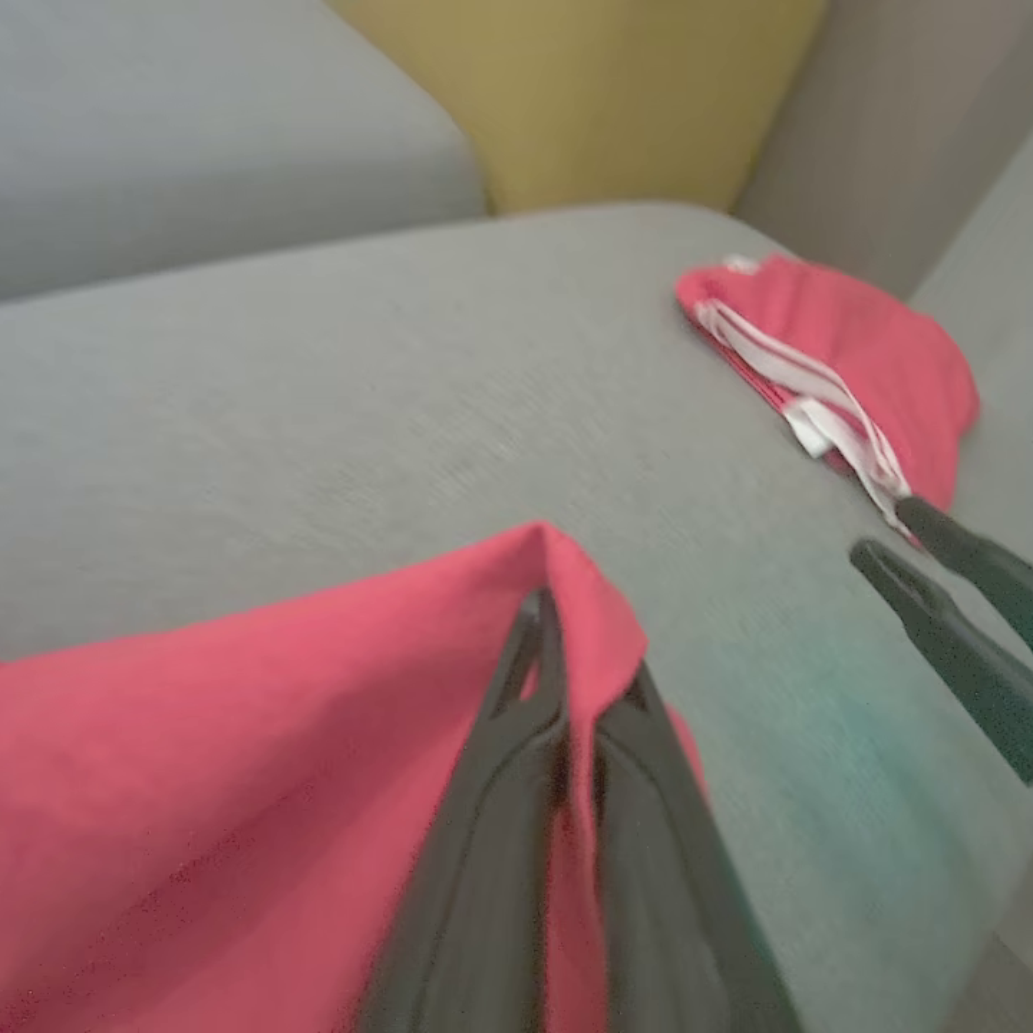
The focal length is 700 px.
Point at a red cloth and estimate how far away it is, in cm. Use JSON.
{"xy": [840, 346], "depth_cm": 45.0}
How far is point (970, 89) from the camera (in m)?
0.661
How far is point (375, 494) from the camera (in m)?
0.292
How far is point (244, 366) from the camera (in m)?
0.321
